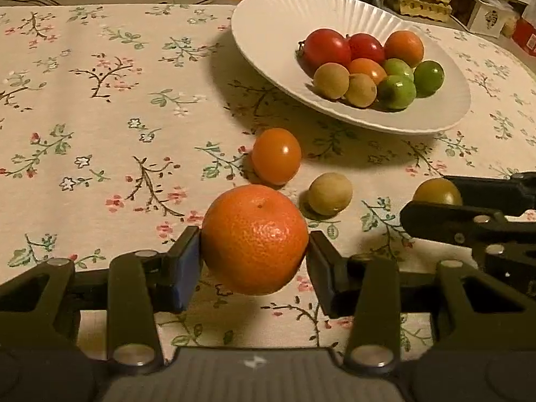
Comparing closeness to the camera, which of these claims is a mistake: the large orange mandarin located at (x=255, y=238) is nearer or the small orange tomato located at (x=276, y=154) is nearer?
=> The small orange tomato is nearer
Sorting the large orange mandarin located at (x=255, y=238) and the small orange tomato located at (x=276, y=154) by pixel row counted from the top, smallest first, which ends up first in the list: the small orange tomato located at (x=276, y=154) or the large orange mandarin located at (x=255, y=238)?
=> The small orange tomato
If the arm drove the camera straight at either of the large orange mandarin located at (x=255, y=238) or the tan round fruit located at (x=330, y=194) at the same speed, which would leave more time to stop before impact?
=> The tan round fruit
